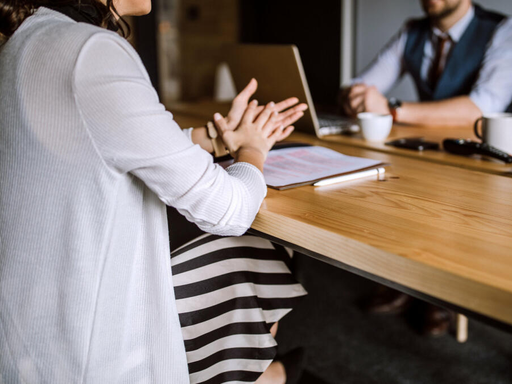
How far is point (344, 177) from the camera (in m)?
0.939
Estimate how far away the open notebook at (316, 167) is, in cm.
101.5
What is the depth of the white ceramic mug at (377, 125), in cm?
132.0
